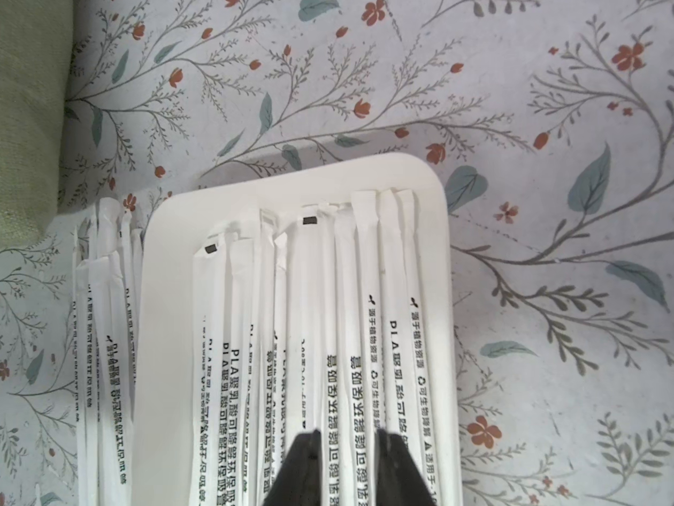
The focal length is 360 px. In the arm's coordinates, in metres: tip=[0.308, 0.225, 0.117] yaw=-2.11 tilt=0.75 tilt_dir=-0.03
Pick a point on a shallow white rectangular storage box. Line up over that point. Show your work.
Shallow white rectangular storage box: pixel (188, 214)
Spot straight below the gripper: (428, 391)
Gap right in the picture ≈ -0.144 m
Gap up in the picture ≈ 0.094 m
Picture right, in the arm's axes = (cos(yaw), sin(yaw)) = (cos(-2.11), sin(-2.11)) = (-0.513, -0.858)
Picture up, in the arm's axes = (-sin(yaw), cos(yaw)) = (0.858, -0.513)
Move = gap right × picture right + gap up × picture up = -0.144 × (-0.513, -0.858) + 0.094 × (0.858, -0.513) = (0.155, 0.075) m
Goal = tip + move = (0.308, 0.225) + (0.155, 0.075) = (0.463, 0.300) m
Length of the move = √(0.155² + 0.075²) = 0.172 m
Already lined up (within 0.02 m)? 0.172 ≥ 0.02, so no
